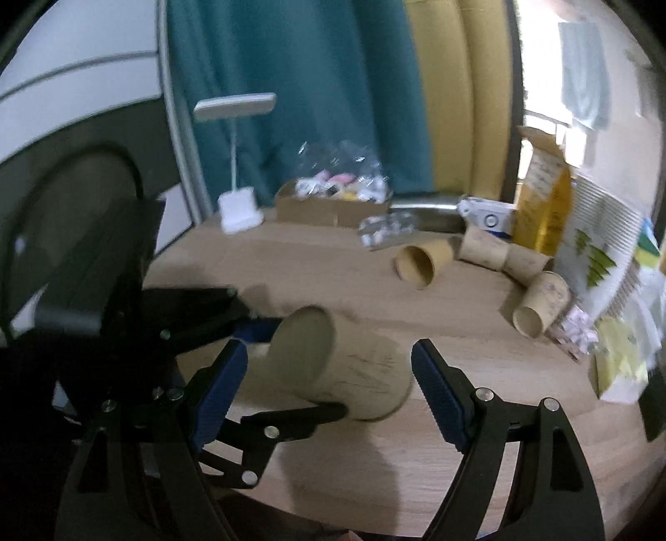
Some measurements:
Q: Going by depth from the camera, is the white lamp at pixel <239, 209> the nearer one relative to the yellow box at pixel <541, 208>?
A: no
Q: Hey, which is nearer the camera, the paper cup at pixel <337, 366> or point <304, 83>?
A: paper cup at pixel <337, 366>
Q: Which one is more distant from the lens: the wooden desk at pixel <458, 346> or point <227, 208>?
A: point <227, 208>
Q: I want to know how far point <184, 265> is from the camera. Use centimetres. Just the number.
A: 48.9
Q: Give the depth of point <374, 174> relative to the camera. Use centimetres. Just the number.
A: 54.1
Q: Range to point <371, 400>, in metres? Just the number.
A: 0.138
